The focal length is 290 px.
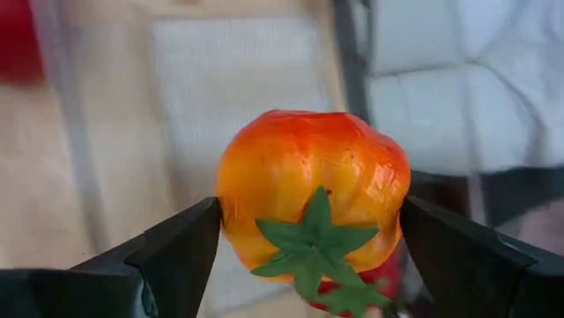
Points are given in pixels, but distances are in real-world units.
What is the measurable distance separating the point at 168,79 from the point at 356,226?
15.2cm

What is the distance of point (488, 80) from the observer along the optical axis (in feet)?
1.627

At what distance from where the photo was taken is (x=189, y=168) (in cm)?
18.8

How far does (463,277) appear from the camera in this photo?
7.4cm

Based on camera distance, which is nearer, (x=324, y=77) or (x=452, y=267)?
(x=452, y=267)

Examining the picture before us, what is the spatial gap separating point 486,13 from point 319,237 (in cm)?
55.3

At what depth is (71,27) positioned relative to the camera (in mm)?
167

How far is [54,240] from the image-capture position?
0.547 ft

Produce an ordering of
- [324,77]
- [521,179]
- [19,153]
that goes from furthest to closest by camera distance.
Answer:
[521,179]
[324,77]
[19,153]

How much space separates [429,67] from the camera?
50.4 centimetres

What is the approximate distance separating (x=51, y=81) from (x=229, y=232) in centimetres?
15.1

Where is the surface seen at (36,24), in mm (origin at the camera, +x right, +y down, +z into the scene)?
(-142, -78, 162)

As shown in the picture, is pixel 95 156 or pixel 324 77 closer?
pixel 95 156

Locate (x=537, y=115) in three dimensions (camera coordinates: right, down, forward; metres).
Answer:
(0.437, -0.080, 0.488)

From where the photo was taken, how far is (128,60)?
0.176 m

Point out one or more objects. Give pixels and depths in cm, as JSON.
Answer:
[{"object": "green stem", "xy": [313, 208], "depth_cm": 9.1}]

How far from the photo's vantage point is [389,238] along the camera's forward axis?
0.324 ft

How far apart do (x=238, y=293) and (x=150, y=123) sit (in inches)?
5.09
